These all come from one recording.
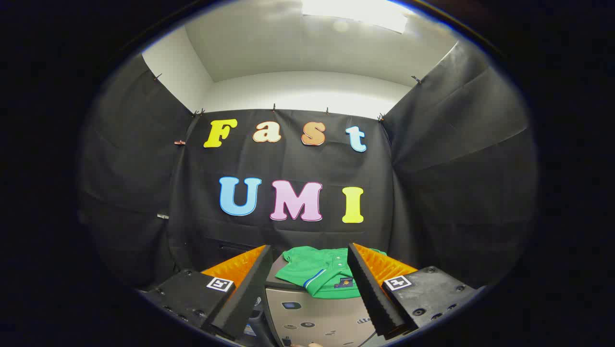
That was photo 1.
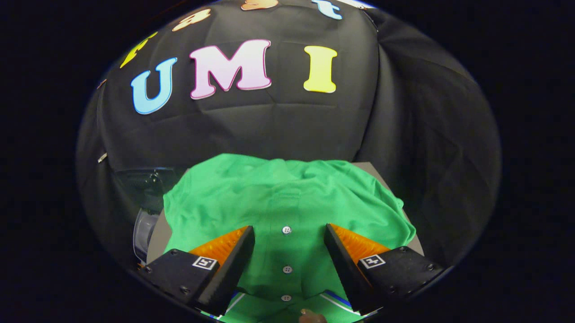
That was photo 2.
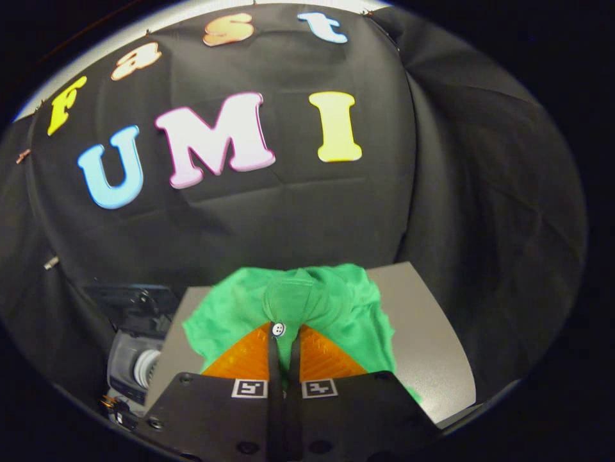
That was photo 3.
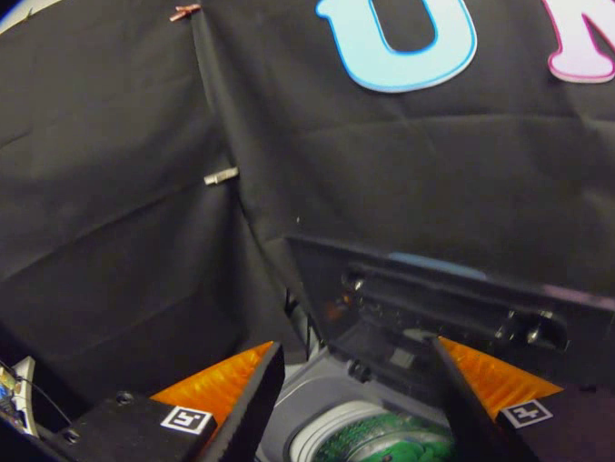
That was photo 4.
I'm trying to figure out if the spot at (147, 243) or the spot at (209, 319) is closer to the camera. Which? The spot at (147, 243) is closer.
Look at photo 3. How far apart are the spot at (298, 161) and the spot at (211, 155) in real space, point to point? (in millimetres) Just about 287mm.
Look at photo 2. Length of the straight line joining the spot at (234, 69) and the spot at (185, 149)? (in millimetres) approx 486mm
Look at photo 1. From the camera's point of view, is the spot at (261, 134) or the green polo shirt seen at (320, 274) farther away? The spot at (261, 134), by depth.
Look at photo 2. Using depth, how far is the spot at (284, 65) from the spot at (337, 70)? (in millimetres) Estimated: 246mm.
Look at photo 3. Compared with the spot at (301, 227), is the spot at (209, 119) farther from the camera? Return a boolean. False
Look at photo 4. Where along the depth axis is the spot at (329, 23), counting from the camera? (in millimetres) The depth is 484mm.
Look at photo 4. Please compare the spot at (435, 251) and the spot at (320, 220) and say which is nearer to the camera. The spot at (435, 251) is closest.
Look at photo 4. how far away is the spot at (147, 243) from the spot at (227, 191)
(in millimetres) I get 310mm.
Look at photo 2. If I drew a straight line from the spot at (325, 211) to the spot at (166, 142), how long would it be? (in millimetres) About 790mm apart.
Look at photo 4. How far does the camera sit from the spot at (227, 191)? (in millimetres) Roughly 912mm.
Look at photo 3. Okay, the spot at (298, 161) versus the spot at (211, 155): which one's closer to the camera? The spot at (211, 155) is closest.
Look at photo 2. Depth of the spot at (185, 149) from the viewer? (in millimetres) 591mm from the camera.
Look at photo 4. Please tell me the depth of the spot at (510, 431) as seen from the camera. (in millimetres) Around 52mm.
